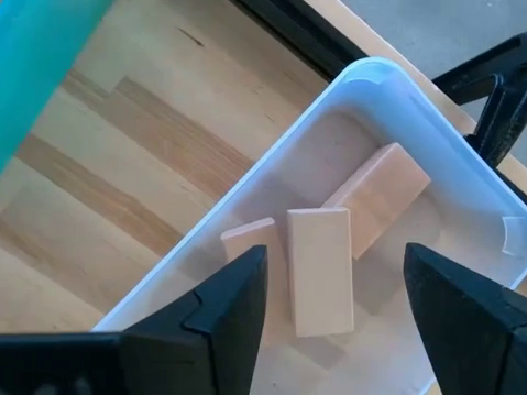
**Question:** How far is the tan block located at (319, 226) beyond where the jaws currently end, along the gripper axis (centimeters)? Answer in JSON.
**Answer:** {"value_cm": 6.5}

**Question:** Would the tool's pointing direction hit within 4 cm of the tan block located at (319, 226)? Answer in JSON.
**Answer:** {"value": true}

